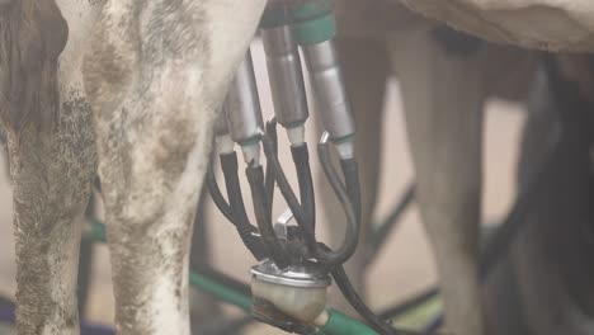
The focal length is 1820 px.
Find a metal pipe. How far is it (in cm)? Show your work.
Pixel: (286, 76)
Opposite edges: (276, 27), (295, 127)
Span in the image = √((295 - 276)² + (127 - 27)²) = 102 px
True span ≈ 14.5 cm
Distance from the camera = focal length × true span / span in the image = 1820 × 14.5 / 102 = 258.7 cm
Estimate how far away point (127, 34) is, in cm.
242.1
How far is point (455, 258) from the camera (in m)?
3.637
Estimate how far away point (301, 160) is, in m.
2.606
